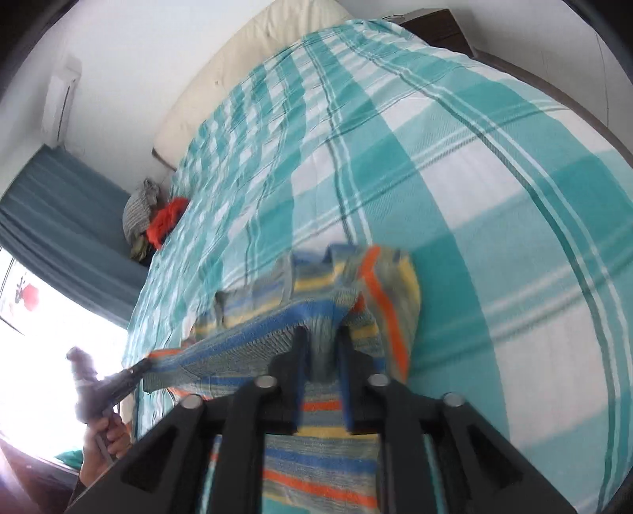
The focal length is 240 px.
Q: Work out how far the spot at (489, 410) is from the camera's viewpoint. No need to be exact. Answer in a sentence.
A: From the viewpoint of this photo, the spot at (489, 410) is 11 cm away.
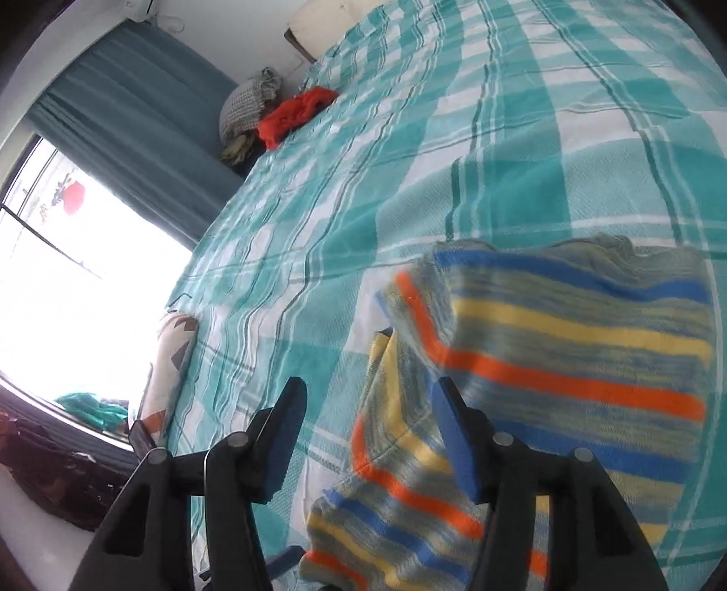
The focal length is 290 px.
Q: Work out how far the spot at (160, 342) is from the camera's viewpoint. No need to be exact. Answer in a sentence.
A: From the viewpoint of this photo, the spot at (160, 342) is 53 cm away.
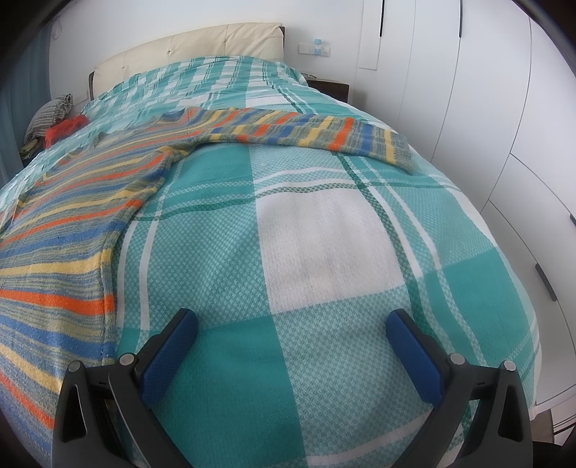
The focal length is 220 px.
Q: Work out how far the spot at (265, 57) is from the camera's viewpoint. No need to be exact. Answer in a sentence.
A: From the viewpoint of this photo, the spot at (265, 57) is 115 cm away.
